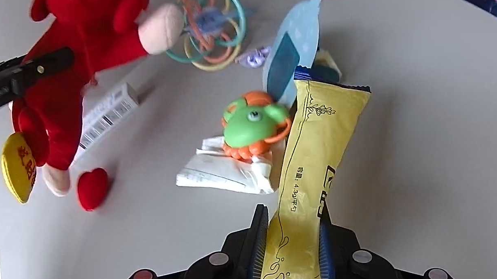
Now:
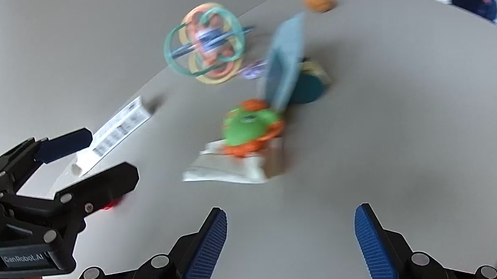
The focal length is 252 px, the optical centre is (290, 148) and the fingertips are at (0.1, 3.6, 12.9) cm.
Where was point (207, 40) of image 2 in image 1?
[204, 21]
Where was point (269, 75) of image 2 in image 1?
[273, 64]
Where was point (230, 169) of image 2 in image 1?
[231, 175]
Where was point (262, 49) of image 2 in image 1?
[264, 35]
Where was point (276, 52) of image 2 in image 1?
[282, 39]
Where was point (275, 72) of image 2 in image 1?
[281, 61]
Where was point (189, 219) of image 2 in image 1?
[184, 234]
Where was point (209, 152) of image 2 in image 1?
[207, 152]
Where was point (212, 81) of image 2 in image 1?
[208, 68]
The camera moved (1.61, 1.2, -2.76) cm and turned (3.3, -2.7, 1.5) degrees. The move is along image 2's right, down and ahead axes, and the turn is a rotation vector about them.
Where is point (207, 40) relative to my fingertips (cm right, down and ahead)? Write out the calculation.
Match in image 1: (204, 21)
Lens distortion: too large to triangulate
Depth by eye ≈ 27.0 cm
Right of the camera ≈ -10.0 cm
Down from the camera ≈ -12.9 cm
Offset = (right, down, depth) - fingertips = (-10.0, -12.9, 27.0) - (0.1, 3.6, 12.9) = (-10.1, -16.5, 14.1) cm
If I closed now, would that point be between the fingertips? no
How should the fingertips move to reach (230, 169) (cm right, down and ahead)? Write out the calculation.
Match in image 1: (231, 175)
Lens distortion: small
Corrected for the turn = (231, 175) rotated by (-3.3, 2.7, -1.5) degrees = (244, 191)
Disparity in y = 191 - 169 = 22 px
Pixels from centre = 191 - 148 = 43 px
Depth = (focal length × move down - pixels from centre × move ahead) / disparity = (252 × 1.2 - 43 × (-2.76)) / 22 = (302.4 - (-118.68)) / 22 = 421.08 / 22 = 19.1 cm
Right of the camera = (x - centre x) × depth / focal length = (230 - 290) × 19.1 / 252 = -4.5 cm
Down from the camera = (y - centre y) × depth / focal length = (169 - 148) × 19.1 / 252 = 1.6 cm
Offset = (right, down, depth) - fingertips = (-4.5, 1.6, 19.1) - (0.1, 3.6, 12.9) = (-4.6, -2.0, 6.2) cm
If I closed now, would that point be between the fingertips? no
